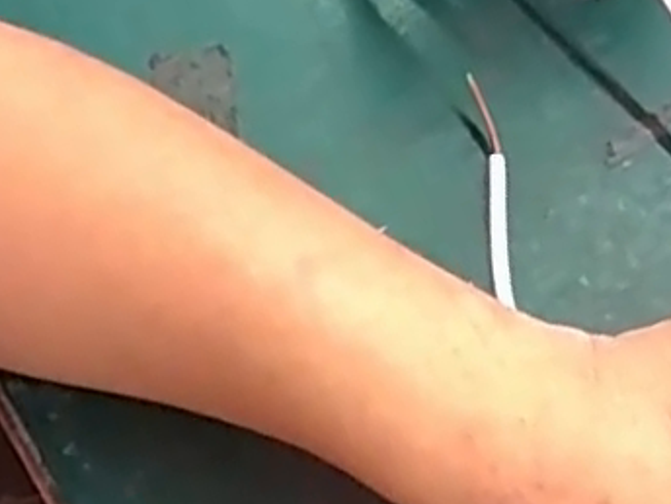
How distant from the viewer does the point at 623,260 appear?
345mm

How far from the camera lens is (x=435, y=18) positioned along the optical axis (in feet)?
1.309

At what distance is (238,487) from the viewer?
32.7cm

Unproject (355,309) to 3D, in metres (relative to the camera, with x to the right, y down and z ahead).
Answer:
(0.005, 0.013, 0.259)

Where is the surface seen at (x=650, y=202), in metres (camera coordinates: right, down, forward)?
(0.100, -0.016, 0.355)

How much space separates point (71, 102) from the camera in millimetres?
292

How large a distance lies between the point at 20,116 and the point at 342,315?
3.74 inches

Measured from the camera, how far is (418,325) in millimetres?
257

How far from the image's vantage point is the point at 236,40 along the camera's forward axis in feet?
1.322

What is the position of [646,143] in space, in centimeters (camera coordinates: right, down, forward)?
(10.2, -3.5, 36.5)

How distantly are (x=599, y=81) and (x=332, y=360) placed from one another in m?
0.172

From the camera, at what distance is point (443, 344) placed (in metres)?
0.255

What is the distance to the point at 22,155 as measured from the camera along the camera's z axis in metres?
0.279

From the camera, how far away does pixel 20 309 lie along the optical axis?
11.13 inches

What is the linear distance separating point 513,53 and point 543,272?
82 mm
